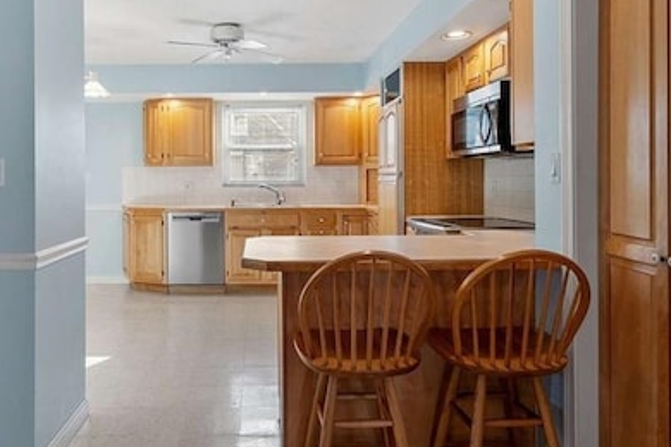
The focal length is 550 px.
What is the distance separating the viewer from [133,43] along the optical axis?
4.52 metres

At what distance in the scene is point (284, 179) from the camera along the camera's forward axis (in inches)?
253

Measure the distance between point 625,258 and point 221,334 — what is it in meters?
3.11

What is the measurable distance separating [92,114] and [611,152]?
5.56m

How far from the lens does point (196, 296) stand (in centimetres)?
561

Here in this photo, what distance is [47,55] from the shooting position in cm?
213

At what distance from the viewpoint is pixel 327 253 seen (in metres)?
2.17

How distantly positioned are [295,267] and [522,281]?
0.93 metres

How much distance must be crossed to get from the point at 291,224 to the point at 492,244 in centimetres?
348

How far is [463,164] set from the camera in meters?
4.49

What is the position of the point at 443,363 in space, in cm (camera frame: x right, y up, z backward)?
(41, -55, -232)

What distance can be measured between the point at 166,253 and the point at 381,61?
289 cm

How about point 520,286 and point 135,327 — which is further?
point 135,327

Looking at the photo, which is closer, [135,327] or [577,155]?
[577,155]

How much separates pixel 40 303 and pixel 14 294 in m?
0.11

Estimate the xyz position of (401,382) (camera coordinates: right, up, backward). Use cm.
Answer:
(25, -62, -229)

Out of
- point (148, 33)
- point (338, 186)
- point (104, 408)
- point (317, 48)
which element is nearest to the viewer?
point (104, 408)

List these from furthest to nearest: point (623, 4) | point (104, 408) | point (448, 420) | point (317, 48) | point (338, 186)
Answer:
point (338, 186), point (317, 48), point (104, 408), point (448, 420), point (623, 4)

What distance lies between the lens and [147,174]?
20.3ft

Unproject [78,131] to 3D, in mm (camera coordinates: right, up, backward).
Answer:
(-1254, 446, -2549)

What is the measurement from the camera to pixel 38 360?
2.12 metres

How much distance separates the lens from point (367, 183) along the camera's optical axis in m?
6.11

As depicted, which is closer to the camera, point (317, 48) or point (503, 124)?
point (503, 124)
